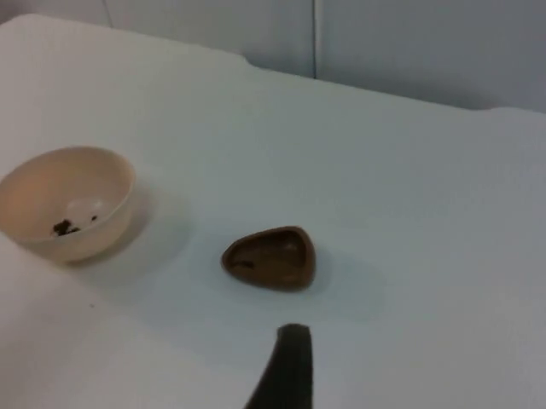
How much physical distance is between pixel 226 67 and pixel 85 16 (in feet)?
1.045

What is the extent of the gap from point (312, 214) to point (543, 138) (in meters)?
0.324

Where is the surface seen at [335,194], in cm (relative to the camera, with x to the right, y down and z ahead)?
(7.5, -2.9, 61.0)

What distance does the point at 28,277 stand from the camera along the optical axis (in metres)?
0.542

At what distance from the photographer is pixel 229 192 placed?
622mm

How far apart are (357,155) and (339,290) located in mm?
217

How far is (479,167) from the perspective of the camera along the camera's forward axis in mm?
633

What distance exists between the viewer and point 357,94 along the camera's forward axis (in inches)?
29.99

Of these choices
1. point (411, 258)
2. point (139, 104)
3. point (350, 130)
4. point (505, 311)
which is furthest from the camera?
point (139, 104)

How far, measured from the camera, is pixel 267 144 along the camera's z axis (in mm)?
685

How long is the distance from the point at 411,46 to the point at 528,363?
450 mm

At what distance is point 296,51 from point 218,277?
1.406 ft

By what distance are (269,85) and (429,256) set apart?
386 millimetres

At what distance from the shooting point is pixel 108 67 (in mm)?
846

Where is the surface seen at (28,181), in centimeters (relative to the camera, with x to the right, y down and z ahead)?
(-26.3, -4.2, 56.8)

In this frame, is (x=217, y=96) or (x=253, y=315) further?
(x=217, y=96)

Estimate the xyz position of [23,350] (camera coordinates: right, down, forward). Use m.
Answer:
(-0.227, 0.120, 0.480)

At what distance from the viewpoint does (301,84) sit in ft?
2.583

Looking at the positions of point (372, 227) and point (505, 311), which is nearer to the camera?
point (505, 311)

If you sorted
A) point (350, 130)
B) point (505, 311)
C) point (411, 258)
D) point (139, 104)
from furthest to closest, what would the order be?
point (139, 104), point (350, 130), point (411, 258), point (505, 311)

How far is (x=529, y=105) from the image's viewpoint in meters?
0.703

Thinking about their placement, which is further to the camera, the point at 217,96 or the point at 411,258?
the point at 217,96

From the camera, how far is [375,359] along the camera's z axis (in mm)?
456
